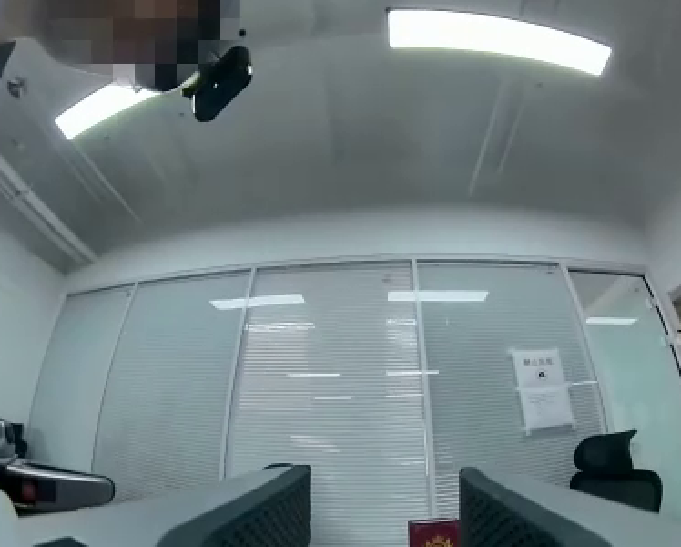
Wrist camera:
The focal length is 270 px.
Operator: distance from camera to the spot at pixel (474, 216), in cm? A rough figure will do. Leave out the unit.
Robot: 195
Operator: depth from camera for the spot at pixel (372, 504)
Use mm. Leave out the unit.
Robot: 986
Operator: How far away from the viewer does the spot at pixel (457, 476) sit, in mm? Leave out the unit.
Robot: 990
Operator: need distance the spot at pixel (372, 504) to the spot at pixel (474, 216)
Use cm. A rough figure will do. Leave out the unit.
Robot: 199
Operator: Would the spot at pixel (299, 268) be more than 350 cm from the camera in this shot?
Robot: no
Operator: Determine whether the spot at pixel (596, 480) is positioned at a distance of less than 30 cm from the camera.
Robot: no
